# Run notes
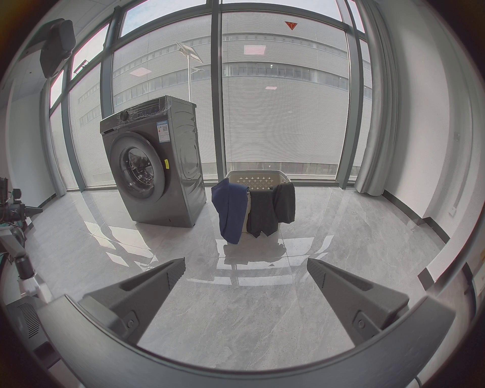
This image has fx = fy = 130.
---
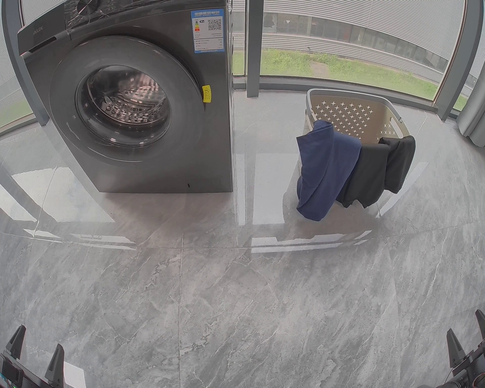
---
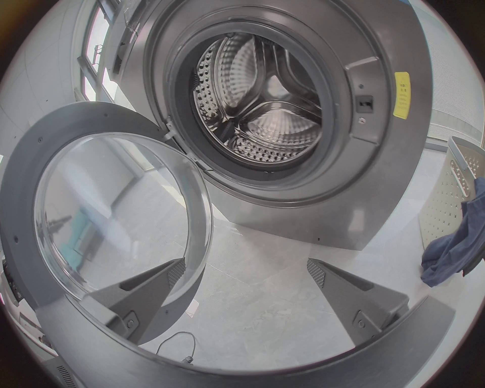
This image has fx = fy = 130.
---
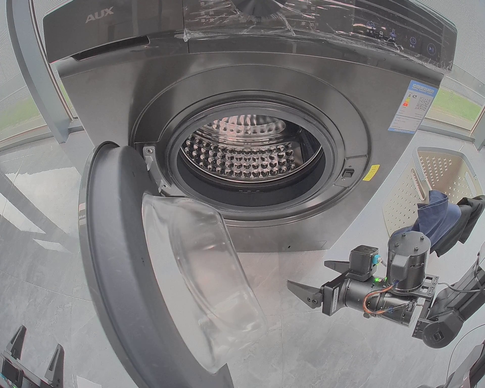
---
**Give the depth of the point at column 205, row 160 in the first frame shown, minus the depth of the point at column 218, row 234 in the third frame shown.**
29.7 inches.

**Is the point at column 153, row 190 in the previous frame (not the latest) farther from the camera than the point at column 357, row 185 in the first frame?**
Yep.

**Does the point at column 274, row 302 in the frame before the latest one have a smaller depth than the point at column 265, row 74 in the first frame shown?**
Yep.

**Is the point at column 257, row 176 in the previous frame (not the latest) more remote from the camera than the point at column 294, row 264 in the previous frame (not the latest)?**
Nope.

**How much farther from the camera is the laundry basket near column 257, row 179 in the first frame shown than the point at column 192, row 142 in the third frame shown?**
24.7 inches.

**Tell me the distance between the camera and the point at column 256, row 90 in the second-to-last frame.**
14.7 inches.

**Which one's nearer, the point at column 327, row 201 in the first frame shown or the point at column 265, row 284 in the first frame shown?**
The point at column 265, row 284 in the first frame shown.

